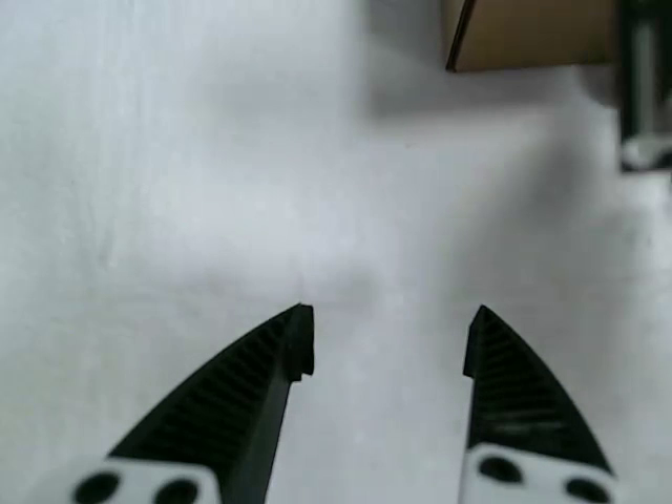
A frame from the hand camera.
Report the depth value at pixel <631, 221>. [inches] Tell me briefly.
Maybe 6.7in.
what is distance between pixel <48, 212> and pixel <400, 374>
[inches] Answer in a sentence.
They're about 5.7in apart.
camera to pixel <48, 212> distance pls
[inches] Tell me briefly.
Roughly 7.2in from the viewpoint.
